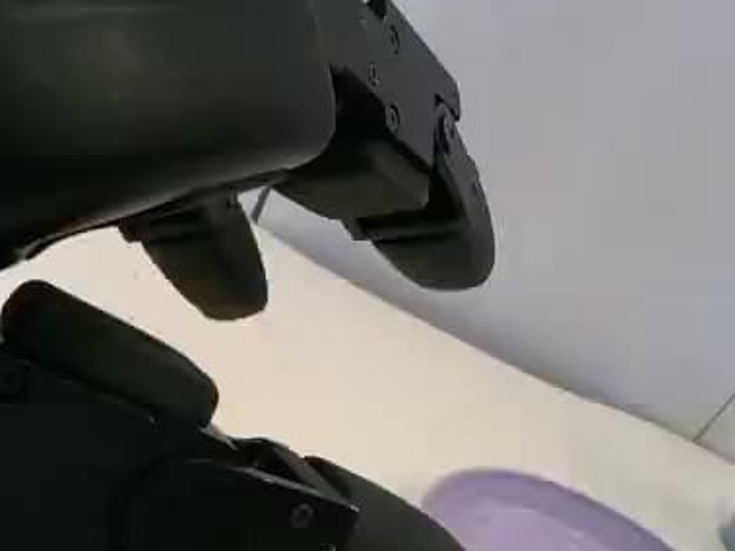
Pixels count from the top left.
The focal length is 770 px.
Operator: How far does the spot at pixel [683, 138] sit from the spot at pixel [604, 264], in cm?
Robot: Just about 10.8 cm.
Operator: How far does the spot at pixel [557, 253] sit from the spot at pixel [644, 84], in cm?
Robot: Just about 13.6 cm.
Operator: How far does the spot at pixel [507, 458] sit from the spot at pixel [222, 342], in cm?
Robot: Just about 18.8 cm.
Operator: How far away from the viewer does the spot at pixel [644, 84] sit, in cm?
Robot: Maybe 55.2 cm.
